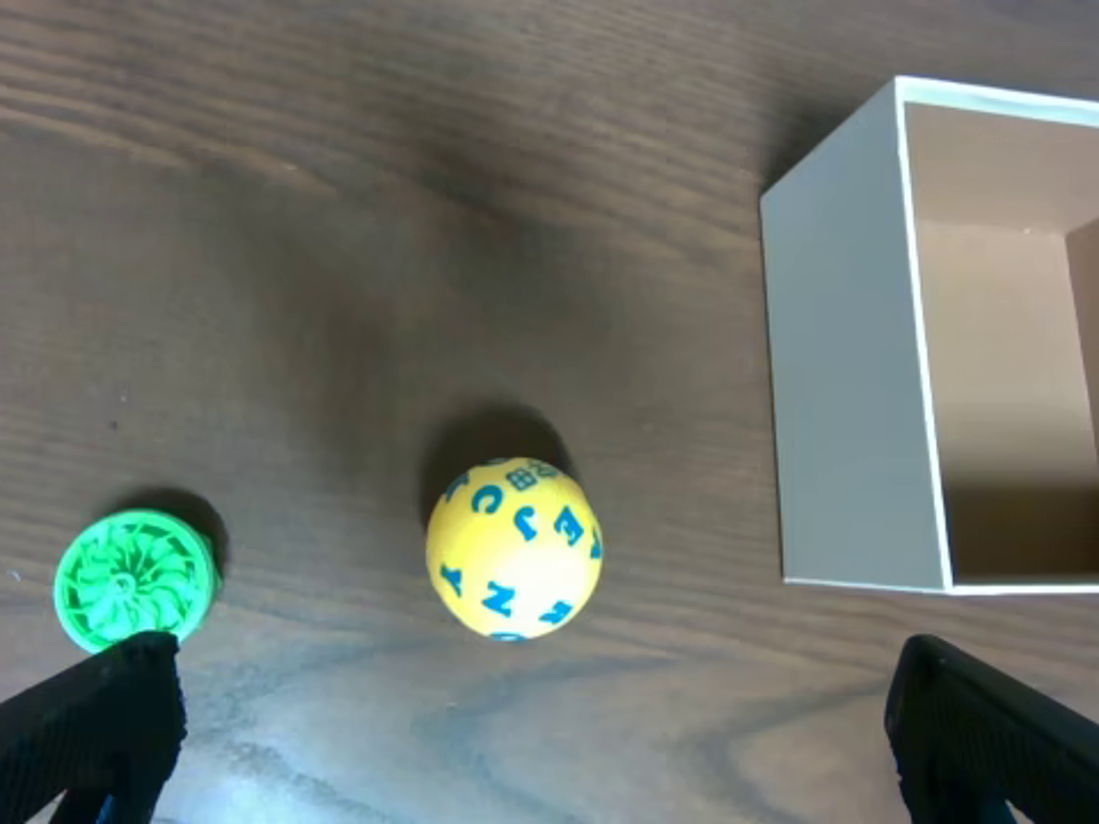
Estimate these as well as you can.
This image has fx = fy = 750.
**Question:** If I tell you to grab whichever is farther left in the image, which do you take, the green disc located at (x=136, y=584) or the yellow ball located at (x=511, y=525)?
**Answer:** The green disc.

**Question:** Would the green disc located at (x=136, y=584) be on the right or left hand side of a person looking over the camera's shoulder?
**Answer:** Left.

